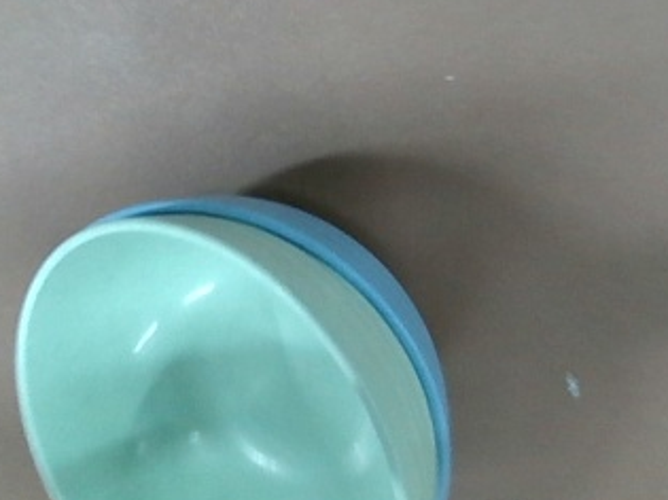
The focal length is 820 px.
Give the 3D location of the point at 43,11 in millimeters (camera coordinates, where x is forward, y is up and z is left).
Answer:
(268, 79, 96)

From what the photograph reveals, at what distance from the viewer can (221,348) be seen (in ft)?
0.91

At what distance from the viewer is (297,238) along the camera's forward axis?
8.30 inches

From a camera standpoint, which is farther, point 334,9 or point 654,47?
point 334,9

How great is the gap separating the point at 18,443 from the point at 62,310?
117 mm

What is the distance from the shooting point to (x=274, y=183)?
262 mm

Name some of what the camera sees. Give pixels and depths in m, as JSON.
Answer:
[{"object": "green bowl", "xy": [221, 448], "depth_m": 0.284}, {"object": "blue bowl", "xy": [416, 354], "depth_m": 0.214}]

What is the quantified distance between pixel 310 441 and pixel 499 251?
9.1 cm

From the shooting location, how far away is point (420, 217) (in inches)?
9.86

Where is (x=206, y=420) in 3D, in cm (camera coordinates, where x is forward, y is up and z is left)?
(28.3, -5.9, 4.4)

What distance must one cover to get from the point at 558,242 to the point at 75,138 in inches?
6.43

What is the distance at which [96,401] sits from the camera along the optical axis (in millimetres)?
267

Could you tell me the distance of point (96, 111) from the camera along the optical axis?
27.4cm

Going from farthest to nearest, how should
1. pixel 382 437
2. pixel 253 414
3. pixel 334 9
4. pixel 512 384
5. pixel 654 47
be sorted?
1. pixel 253 414
2. pixel 512 384
3. pixel 334 9
4. pixel 654 47
5. pixel 382 437

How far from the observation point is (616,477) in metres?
0.26

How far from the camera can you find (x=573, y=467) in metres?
0.26

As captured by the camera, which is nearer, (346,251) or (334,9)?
(346,251)

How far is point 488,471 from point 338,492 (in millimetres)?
50
